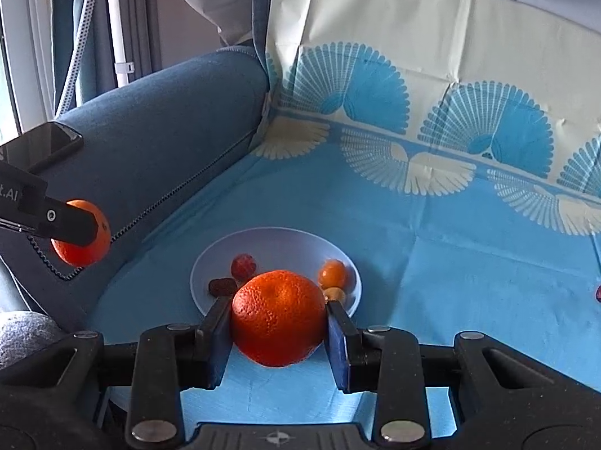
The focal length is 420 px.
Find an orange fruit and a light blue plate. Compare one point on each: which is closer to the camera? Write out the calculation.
Orange fruit: at (278, 314), depth ≈ 12.0 cm
Light blue plate: at (278, 248), depth ≈ 53.9 cm
Depths: 12.0 < 53.9
Closer: orange fruit
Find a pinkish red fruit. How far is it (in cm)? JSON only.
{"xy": [244, 266], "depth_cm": 49.3}
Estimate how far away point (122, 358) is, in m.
0.089
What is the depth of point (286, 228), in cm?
55.3
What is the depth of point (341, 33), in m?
0.753
